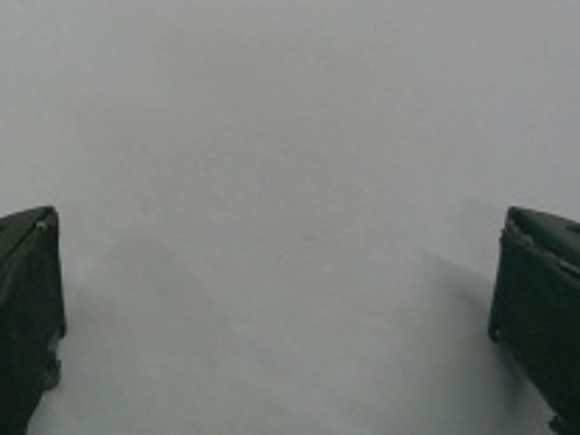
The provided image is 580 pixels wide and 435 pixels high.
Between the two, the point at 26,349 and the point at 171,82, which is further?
the point at 171,82

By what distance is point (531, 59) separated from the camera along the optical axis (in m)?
0.144

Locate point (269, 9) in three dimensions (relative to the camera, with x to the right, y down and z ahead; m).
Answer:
(-0.005, -0.050, 0.144)

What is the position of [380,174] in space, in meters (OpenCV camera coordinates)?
(0.018, -0.009, 0.125)

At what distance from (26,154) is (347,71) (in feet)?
0.235

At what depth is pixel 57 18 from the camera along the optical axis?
137mm

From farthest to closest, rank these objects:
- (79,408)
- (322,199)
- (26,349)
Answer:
(322,199) > (79,408) > (26,349)

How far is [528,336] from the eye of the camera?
87mm

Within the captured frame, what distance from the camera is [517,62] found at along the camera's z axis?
0.143m

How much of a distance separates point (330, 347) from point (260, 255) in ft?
0.069

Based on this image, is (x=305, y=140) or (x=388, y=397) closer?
(x=388, y=397)

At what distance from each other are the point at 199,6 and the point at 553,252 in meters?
0.098

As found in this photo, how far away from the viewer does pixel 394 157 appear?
12.8cm

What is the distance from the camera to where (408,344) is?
4.33 inches

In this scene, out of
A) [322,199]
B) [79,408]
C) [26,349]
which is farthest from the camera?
[322,199]

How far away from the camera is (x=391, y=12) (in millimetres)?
147

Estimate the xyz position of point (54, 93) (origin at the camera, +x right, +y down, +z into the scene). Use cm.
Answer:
(-5.1, -2.7, 12.6)

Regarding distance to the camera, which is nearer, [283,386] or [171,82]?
[283,386]

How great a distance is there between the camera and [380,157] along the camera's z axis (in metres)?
0.127

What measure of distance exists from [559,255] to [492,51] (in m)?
0.076

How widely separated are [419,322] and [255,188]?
40 millimetres

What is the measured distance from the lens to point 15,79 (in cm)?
12.7

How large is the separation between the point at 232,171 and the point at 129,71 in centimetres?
3.5
